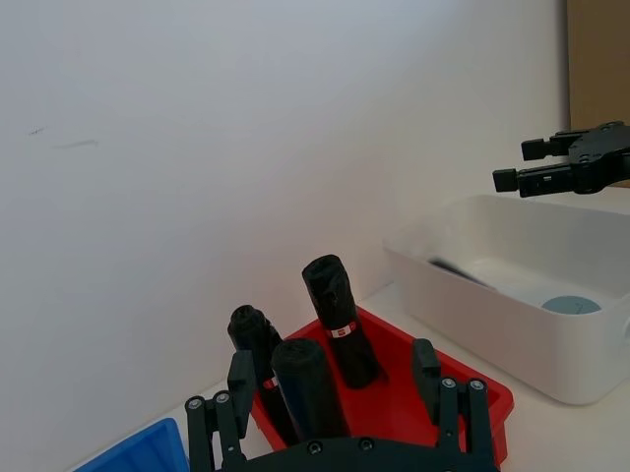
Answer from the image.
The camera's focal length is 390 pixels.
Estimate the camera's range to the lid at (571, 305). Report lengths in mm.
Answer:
Approximately 362 mm.
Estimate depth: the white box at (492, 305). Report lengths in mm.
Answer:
Approximately 374 mm.
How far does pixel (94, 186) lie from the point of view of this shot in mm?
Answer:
Approximately 424 mm.
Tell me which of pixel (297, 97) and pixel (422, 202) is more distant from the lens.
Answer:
Pixel (422, 202).
